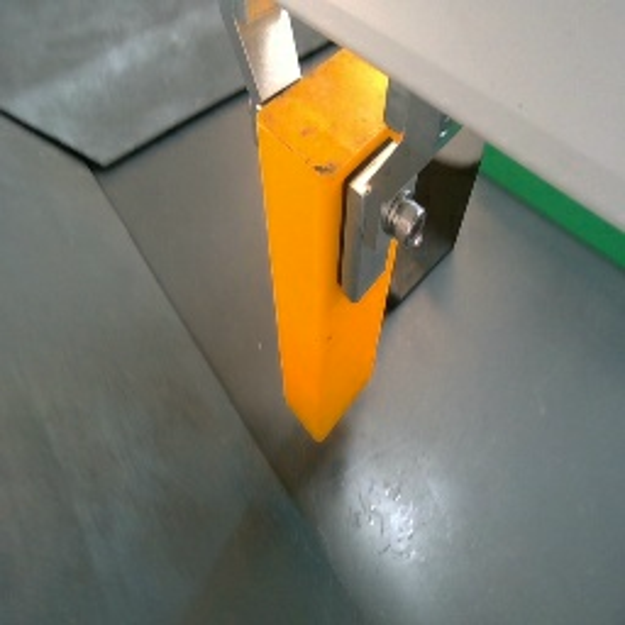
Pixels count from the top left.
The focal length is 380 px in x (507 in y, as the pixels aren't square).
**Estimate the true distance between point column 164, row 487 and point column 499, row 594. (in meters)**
0.199 m

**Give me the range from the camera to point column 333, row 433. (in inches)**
10.7 in

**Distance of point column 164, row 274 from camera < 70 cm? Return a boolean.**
True

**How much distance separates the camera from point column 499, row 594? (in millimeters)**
225 mm

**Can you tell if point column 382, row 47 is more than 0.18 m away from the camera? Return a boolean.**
False

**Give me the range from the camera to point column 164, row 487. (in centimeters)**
19.4 cm

